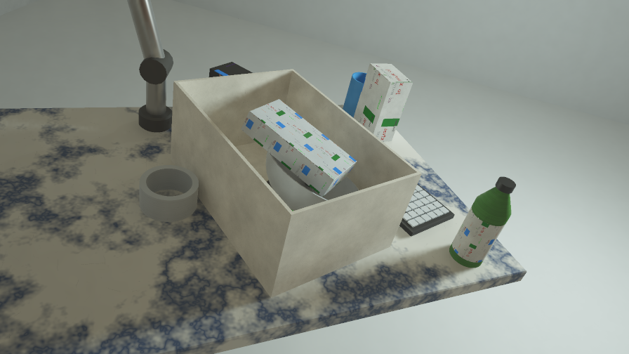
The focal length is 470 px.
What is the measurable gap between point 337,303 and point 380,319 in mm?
1085

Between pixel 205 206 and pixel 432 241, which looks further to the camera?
pixel 432 241

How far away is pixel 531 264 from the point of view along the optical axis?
2.196 metres

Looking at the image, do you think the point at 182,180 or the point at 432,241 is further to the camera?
the point at 432,241

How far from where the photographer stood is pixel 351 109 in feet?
4.015

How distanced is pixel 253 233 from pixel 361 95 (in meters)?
0.576

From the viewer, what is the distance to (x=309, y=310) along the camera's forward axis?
28.19 inches

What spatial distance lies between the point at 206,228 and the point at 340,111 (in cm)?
32.5

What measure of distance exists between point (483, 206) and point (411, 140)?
2.141 metres

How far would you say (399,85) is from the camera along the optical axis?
1.078 meters

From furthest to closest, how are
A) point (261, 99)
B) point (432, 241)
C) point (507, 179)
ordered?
point (261, 99), point (432, 241), point (507, 179)

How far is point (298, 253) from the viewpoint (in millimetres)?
689

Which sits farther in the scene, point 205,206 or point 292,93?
point 292,93

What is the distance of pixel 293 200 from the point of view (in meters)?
0.745

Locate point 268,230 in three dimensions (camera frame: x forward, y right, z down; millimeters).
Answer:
(679, -66, 76)

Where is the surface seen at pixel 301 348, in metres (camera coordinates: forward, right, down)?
(1.586, -0.044, 0.573)

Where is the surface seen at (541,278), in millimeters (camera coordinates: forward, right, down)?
(2132, 1023, 457)

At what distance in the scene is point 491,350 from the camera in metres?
1.747

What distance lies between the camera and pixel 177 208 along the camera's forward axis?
2.588 feet

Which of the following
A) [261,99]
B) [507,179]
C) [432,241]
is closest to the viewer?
[507,179]

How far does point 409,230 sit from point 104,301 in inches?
21.12

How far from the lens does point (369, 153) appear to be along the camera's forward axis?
0.851 meters
